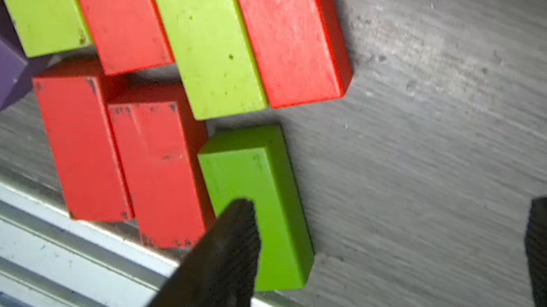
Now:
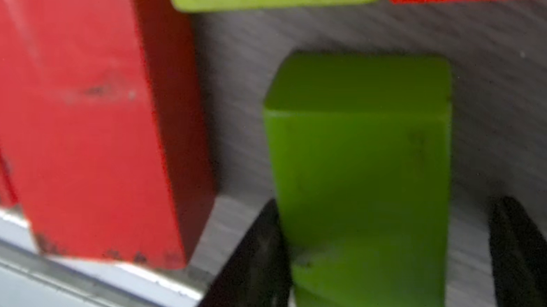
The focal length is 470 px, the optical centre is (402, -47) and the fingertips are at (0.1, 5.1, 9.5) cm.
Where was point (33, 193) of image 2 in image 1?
[141, 212]
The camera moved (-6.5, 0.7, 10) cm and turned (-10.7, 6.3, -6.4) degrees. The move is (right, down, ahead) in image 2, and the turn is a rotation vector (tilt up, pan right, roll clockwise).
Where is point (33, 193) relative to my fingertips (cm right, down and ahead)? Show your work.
Match in image 1: (141, 212)
Lens distortion: small, but non-square pixels can throw off triangulation
Depth by eye: about 8.0 cm
Right of the camera: about -6.3 cm
Down from the camera: about 3.8 cm
Offset = (right, down, depth) - fingertips = (-6.3, 3.8, 8.0) - (0.1, 5.1, 9.5) = (-6.4, -1.3, -1.5) cm
Would closing now pinch that exact spot? no
